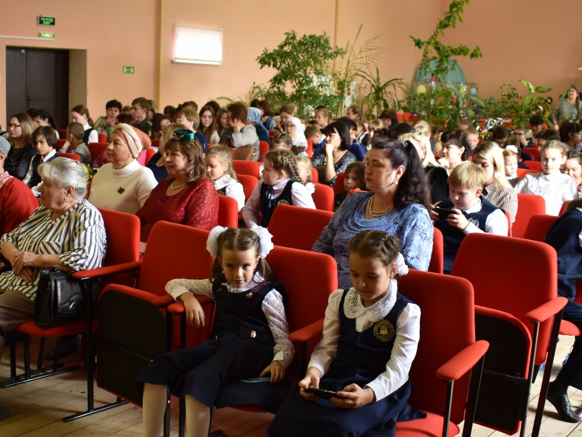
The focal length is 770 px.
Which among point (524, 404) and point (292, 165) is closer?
point (524, 404)

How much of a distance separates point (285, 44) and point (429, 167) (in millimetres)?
7472

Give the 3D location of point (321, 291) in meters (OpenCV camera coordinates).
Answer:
(0.11, 0.28, 2.94)

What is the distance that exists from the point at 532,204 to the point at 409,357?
258cm

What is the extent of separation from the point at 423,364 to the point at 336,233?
3.01 feet

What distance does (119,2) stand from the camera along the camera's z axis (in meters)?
10.9

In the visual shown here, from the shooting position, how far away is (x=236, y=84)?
1325 cm

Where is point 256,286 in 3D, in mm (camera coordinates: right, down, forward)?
(-133, 260, 2975)

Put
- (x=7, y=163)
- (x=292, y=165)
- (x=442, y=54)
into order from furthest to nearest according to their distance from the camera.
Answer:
(x=442, y=54)
(x=7, y=163)
(x=292, y=165)

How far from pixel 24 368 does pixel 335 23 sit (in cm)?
1211

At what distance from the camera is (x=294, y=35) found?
1182 cm

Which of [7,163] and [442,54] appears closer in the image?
[7,163]

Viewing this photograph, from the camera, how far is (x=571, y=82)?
1716 centimetres

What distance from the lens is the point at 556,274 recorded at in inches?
126

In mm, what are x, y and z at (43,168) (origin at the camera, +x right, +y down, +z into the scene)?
(-1155, -233, 3512)

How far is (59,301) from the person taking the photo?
326 cm

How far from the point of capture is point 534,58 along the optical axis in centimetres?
1746

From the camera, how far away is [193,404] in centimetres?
267

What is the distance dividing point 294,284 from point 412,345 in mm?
606

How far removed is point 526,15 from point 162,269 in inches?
622

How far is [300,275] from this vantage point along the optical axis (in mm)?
2993

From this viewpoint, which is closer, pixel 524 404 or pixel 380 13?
pixel 524 404

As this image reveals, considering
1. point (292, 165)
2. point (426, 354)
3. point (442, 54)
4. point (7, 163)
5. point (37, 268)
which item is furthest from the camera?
point (442, 54)
